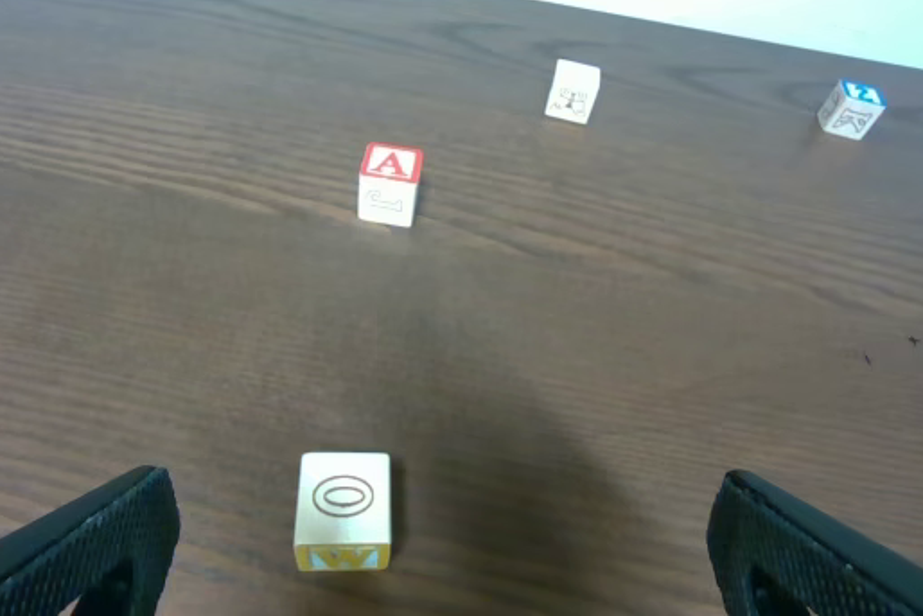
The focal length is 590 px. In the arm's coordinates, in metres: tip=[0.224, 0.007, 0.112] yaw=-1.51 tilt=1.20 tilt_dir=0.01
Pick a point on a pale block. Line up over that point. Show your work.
Pale block: at (575, 85)
Spot straight below the gripper: below the image
Offset right in the image ≈ 0.105 m
Offset up in the image ≈ 0.329 m
Image right, in the arm's axes = (cos(yaw), sin(yaw)) = (cos(-1.51), sin(-1.51)) = (0.061, -0.998)
Image up, in the arm's axes = (-sin(yaw), cos(yaw)) = (0.998, 0.061)
Move = offset right × image right + offset up × image up = 0.105 × (0.061, -0.998) + 0.329 × (0.998, 0.061) = (0.335, -0.085) m
New position = tip + move = (0.224, 0.007) + (0.335, -0.085) = (0.559, -0.078) m
Length of the move = √(0.335² + (-0.085)²) = 0.346 m
Lined up to begin with (within 0.02 m)? 0.346 ≥ 0.02, so no
